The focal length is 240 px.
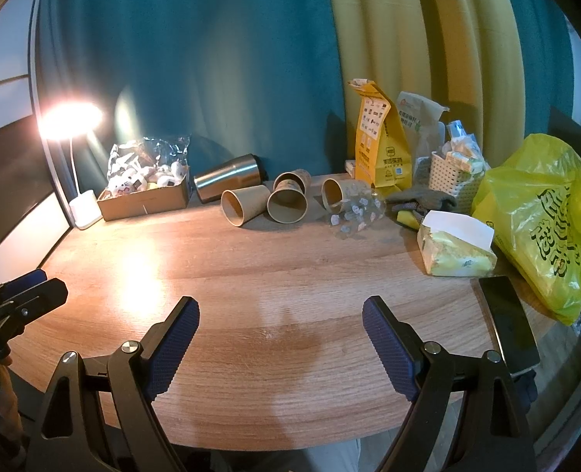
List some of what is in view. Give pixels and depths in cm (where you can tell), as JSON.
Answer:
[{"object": "steel tumbler", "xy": [228, 177], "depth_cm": 53.2}, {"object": "yellow plastic bag", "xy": [540, 216]}, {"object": "clear patterned cup", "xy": [356, 214]}, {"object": "phone", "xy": [511, 324]}, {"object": "tissue pack", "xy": [455, 247], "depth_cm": 28.7}]

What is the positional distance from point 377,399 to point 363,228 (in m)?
0.298

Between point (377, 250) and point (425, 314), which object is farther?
point (377, 250)

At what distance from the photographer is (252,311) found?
0.976ft

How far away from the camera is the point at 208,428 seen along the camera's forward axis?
170mm

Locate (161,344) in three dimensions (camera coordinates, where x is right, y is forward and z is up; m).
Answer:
(-0.047, 0.073, -0.041)

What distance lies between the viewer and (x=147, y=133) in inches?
20.08

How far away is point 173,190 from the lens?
1.653 ft

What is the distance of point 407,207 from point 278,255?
252mm

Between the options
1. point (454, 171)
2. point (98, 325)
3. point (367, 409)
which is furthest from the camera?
point (454, 171)

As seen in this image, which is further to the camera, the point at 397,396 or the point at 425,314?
the point at 425,314

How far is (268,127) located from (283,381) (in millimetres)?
563

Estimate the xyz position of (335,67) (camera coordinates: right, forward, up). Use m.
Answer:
(0.119, 0.498, 0.431)

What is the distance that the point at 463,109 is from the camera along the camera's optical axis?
1.466 feet

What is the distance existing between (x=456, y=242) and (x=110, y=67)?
2.732 feet

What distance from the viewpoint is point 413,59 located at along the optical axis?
1.440 ft

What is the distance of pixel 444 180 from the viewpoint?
40.1 cm

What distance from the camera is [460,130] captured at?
36.3cm
